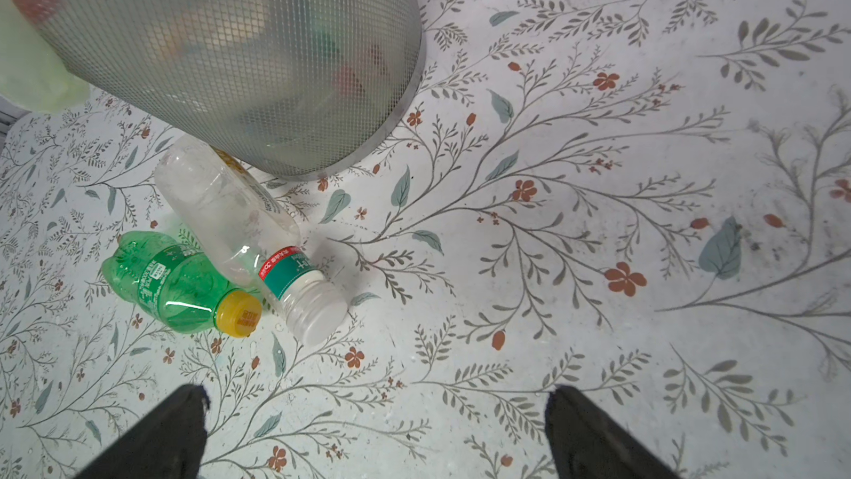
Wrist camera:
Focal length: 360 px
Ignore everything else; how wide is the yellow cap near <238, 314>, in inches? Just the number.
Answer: 1.3
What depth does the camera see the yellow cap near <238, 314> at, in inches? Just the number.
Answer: 10.4
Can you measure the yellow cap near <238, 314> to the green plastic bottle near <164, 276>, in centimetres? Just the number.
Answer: 6.9
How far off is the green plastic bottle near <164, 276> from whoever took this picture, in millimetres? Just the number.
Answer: 278
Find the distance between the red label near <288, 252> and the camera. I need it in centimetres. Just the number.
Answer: 26.2
